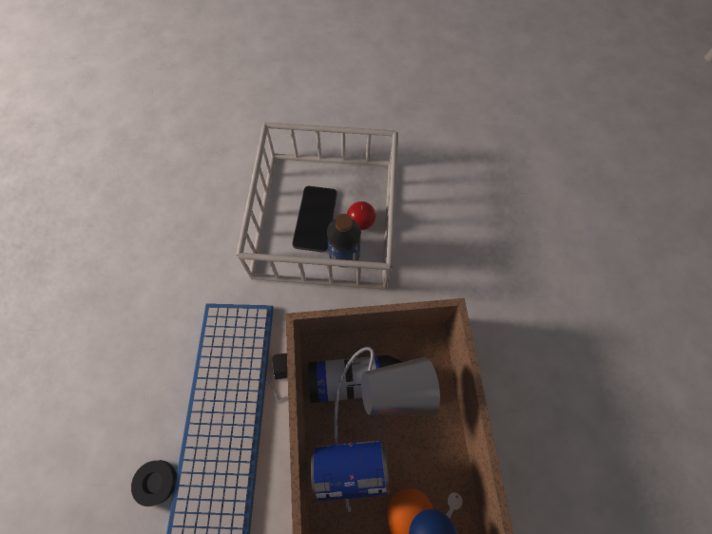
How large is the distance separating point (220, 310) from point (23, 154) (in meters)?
0.63

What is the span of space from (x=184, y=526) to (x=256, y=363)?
271 millimetres

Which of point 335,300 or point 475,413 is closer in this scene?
point 475,413

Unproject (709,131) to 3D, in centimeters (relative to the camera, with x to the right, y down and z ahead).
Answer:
(83.6, -32.1, 101.1)

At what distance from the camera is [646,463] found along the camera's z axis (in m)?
0.73

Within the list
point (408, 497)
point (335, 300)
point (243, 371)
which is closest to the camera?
point (408, 497)

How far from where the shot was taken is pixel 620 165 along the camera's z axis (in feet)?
3.18

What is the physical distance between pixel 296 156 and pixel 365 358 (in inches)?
18.99

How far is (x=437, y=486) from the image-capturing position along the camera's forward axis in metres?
0.71

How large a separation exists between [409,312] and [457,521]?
343mm

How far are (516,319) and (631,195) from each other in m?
0.41

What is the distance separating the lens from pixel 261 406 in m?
0.75

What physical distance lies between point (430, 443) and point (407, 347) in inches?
6.62

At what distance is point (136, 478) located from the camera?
0.69 meters

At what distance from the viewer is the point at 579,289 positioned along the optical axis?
0.85 metres

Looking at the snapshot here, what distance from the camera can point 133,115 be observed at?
3.302 feet

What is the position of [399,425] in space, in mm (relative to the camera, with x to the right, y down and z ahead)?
(76, 277, 747)

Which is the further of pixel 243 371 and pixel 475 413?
pixel 243 371

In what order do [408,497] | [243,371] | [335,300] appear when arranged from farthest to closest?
1. [335,300]
2. [243,371]
3. [408,497]

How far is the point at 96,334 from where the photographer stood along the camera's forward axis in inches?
31.55

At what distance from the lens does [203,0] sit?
116.6 centimetres

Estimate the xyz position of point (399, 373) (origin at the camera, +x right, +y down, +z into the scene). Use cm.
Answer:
(6.5, 15.9, 63.5)
